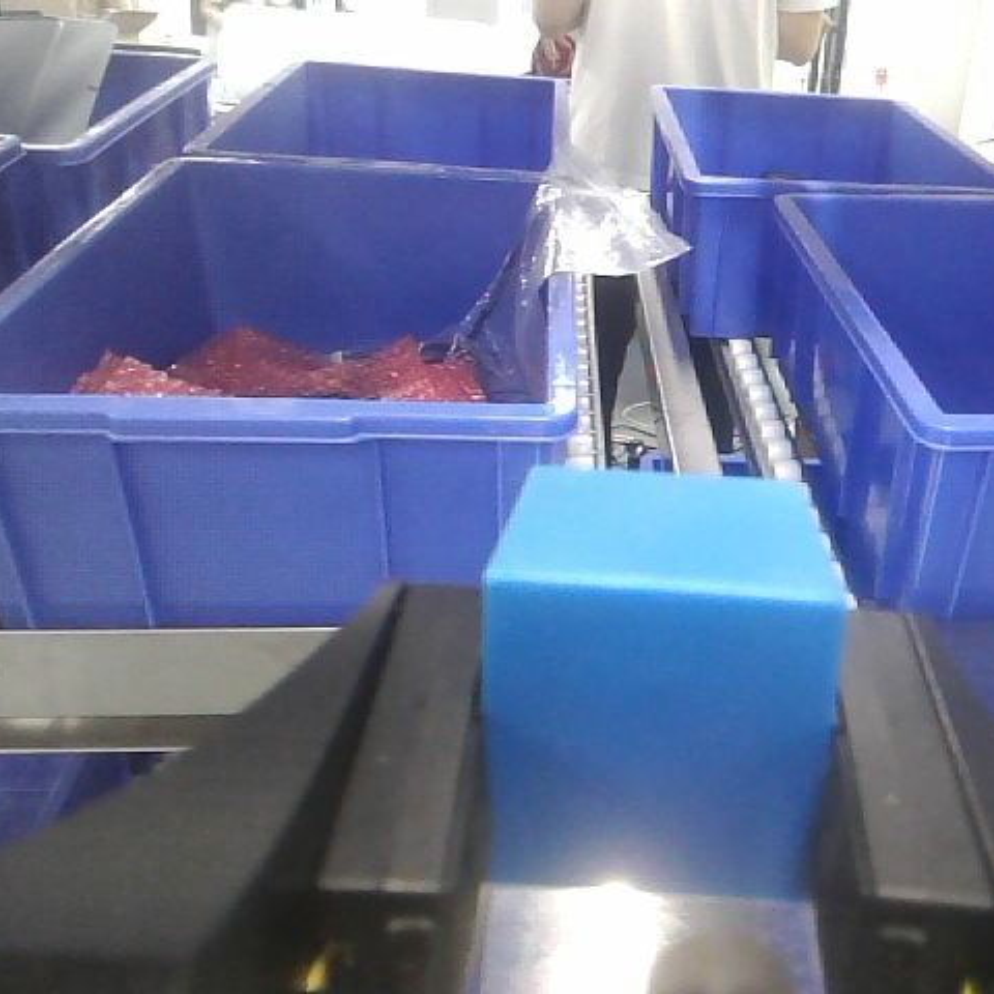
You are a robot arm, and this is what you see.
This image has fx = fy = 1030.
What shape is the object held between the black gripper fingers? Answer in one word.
Cube
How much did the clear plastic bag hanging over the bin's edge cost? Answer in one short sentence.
The photo can't show what the bag cost.
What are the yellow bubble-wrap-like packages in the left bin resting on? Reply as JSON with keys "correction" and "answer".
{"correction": "The packages are red, not yellow", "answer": "They are lying inside a blue plastic bin"}
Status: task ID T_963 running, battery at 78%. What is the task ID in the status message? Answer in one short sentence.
The task ID is T_963.
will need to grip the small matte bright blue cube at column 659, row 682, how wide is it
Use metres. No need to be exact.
0.03 m
